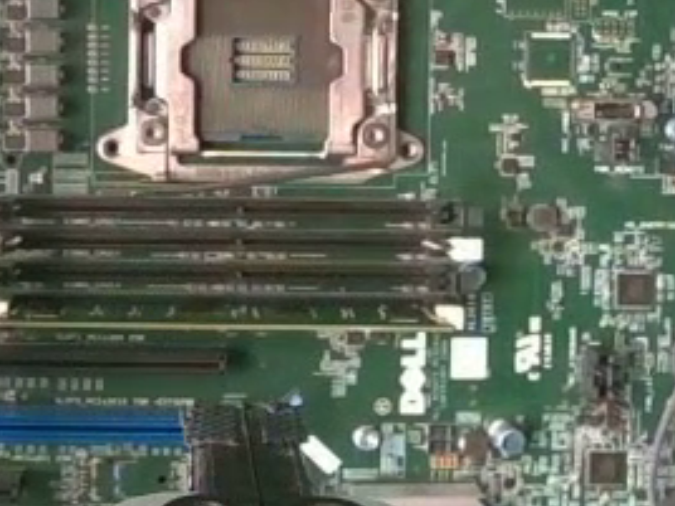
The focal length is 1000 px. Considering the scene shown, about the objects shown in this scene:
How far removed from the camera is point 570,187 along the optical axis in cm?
33.5

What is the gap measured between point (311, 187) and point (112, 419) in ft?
0.317

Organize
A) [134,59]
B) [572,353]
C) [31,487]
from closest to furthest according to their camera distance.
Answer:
[134,59] → [31,487] → [572,353]

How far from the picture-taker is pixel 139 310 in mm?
315

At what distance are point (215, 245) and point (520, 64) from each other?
0.114 m

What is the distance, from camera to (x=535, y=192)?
0.333 m

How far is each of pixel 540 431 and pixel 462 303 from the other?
5.0 centimetres

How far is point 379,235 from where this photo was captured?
0.323 metres

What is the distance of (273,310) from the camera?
32.3cm

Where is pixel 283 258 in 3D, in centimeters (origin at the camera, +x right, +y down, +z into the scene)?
(-1.8, 0.1, 32.0)

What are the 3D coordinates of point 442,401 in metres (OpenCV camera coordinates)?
(0.032, 0.047, 0.338)

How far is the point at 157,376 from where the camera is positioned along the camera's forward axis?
321 millimetres

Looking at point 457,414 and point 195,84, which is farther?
point 457,414

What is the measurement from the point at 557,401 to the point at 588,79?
105 millimetres

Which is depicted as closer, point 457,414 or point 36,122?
point 36,122

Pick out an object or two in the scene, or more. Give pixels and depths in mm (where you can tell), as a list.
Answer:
- empty processor socket [263,51]: 309 mm
- pale-edged strip [220,318]
- motherboard [537,64]: 327 mm

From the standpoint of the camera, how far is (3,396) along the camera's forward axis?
314 millimetres

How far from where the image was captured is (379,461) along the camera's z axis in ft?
1.104
